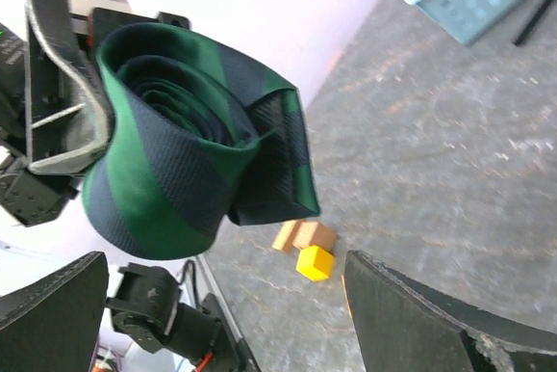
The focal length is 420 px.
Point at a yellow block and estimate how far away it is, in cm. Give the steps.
Position in the image: (315, 262)
Edges: (298, 257), (332, 268)
Apparent span = √((332 − 298)² + (268 − 257)²) = 36 px
Real span ≈ 3.7 cm
Distance = focal length × real span ÷ apparent span = 420 × 3.7 ÷ 36 = 43.2 cm
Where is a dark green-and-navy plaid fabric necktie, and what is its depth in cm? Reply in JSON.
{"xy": [205, 161], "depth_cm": 14.2}
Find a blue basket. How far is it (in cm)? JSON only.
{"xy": [465, 3], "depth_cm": 41.0}
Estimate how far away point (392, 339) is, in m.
0.106
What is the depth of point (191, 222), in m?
0.158
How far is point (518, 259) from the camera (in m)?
0.271
